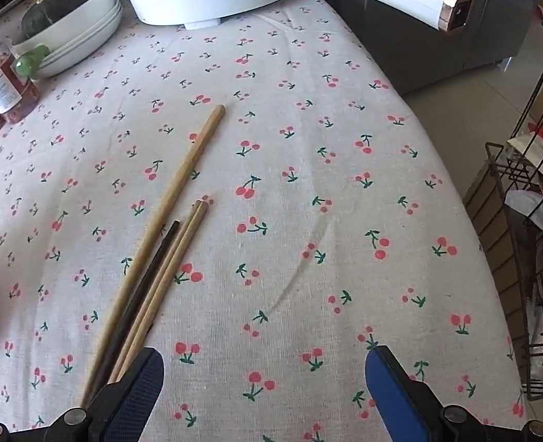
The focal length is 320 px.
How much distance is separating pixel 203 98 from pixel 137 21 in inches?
9.79

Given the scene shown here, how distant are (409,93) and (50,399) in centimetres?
79.8

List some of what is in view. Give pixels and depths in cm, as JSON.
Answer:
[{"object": "loose chopsticks", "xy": [156, 256], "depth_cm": 18.2}]

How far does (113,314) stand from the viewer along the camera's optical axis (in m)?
0.164

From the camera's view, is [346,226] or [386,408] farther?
[346,226]

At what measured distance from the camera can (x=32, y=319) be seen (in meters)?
0.170

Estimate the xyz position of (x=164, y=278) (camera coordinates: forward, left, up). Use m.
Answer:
(0.173, 0.061, -0.032)

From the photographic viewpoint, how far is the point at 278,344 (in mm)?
152

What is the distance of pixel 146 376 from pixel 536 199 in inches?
13.95

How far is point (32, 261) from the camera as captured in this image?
0.635ft

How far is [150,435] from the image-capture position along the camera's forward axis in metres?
0.132

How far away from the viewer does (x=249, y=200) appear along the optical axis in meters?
0.197

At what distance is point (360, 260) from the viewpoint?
170 mm

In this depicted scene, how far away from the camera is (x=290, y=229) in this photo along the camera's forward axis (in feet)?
0.604

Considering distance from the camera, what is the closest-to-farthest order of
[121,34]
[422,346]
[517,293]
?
[422,346] < [517,293] < [121,34]

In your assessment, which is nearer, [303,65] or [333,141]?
[333,141]

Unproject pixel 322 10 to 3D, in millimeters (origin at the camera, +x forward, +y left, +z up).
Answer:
(318, -60, 254)

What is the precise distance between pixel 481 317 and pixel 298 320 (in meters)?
0.106
